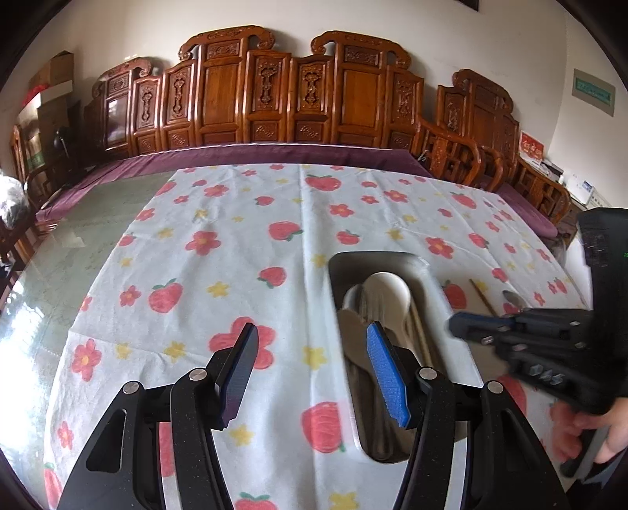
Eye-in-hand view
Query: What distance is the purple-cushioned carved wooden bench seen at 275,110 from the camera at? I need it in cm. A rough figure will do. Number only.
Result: 99
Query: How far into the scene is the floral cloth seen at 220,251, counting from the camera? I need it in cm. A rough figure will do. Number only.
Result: 32
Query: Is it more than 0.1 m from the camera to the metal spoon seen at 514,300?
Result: Yes
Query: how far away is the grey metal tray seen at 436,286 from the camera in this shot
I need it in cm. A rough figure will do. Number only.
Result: 24
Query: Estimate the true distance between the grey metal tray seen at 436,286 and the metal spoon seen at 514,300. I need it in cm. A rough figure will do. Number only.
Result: 21
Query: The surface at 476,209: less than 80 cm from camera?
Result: Yes
